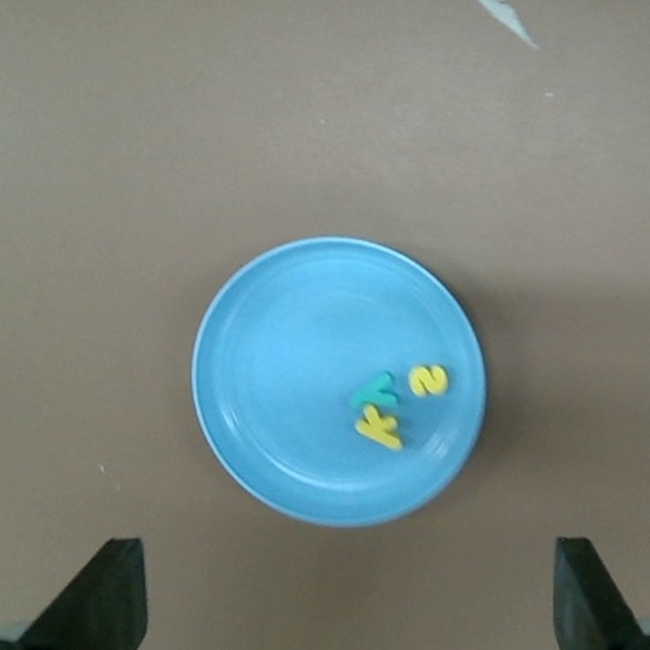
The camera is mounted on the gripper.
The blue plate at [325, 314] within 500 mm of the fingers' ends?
Yep
